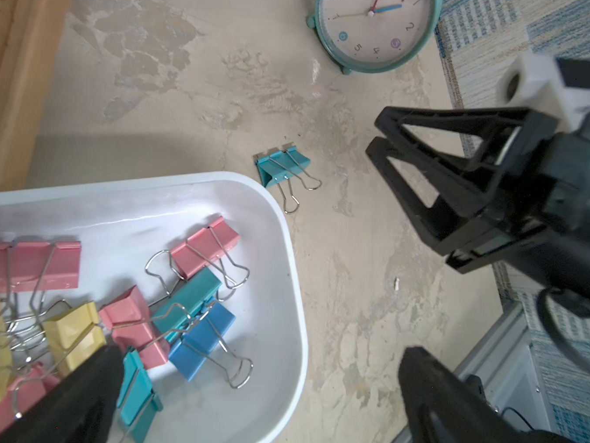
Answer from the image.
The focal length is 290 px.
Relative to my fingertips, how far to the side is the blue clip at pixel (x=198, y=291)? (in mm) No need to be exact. Left by 48 millimeters
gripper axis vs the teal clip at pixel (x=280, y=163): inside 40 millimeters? Yep
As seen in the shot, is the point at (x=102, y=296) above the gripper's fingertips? Yep
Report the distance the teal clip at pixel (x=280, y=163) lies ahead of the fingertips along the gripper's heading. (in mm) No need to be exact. 206 millimeters
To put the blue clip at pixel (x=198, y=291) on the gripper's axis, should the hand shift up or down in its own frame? Down
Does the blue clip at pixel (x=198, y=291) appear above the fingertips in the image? Yep
